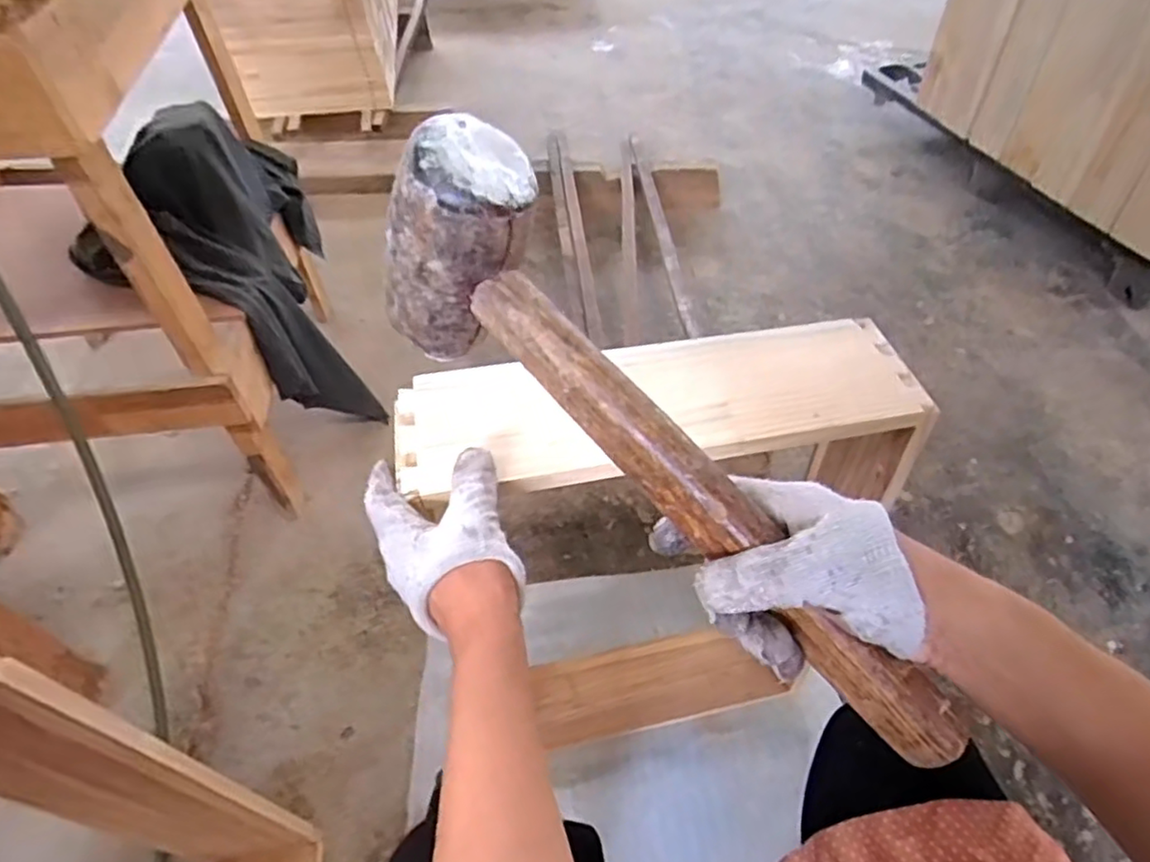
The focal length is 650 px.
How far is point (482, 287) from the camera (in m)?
0.277
